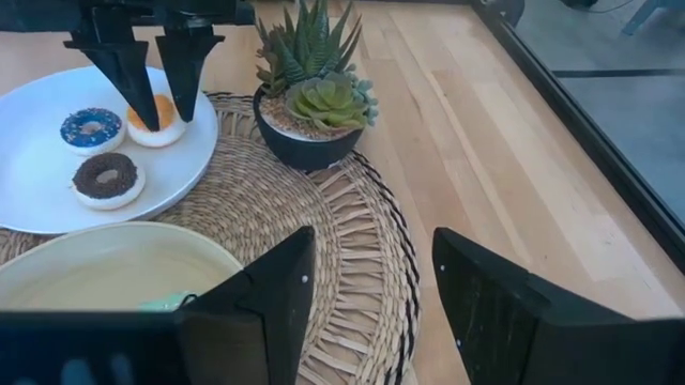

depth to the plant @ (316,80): 29.6 cm
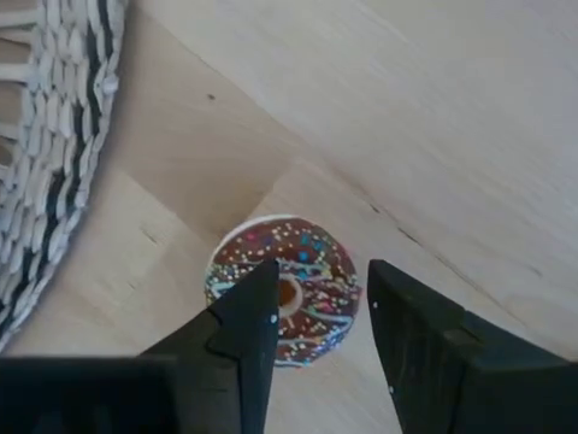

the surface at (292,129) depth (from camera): 13.5 cm
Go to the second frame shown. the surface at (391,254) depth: 13.8 cm
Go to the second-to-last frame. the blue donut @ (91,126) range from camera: 30.4 cm
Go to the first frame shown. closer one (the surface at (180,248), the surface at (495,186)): The surface at (180,248)
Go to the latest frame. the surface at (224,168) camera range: 13.8 cm
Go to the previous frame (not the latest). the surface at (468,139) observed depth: 40.2 cm
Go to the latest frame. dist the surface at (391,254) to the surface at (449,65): 6.6 cm
